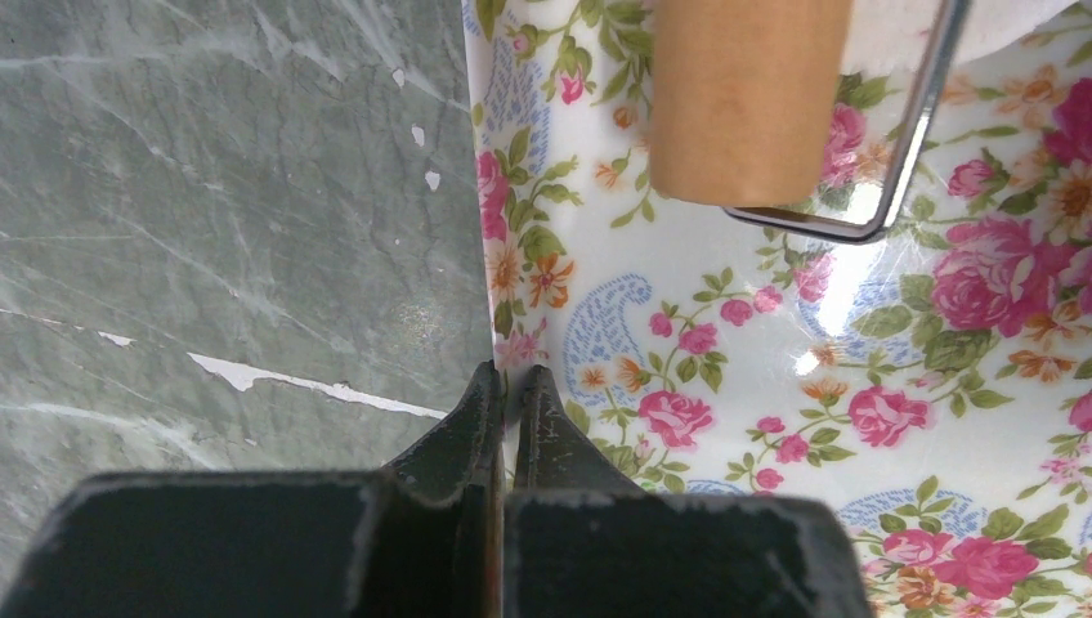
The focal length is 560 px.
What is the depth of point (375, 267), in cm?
14.9
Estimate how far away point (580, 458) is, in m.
0.084
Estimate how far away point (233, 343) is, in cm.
16.5
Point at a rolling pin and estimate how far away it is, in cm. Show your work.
Pixel: (748, 52)
Edges: (653, 98), (832, 105)
Apparent span = √((832 - 653)² + (105 - 98)²) = 179 px
Real span ≈ 2.9 cm
Depth = focal length × real span / apparent span = 560 × 2.9 / 179 = 9.1 cm
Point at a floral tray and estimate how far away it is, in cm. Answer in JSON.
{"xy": [854, 376], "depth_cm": 13.9}
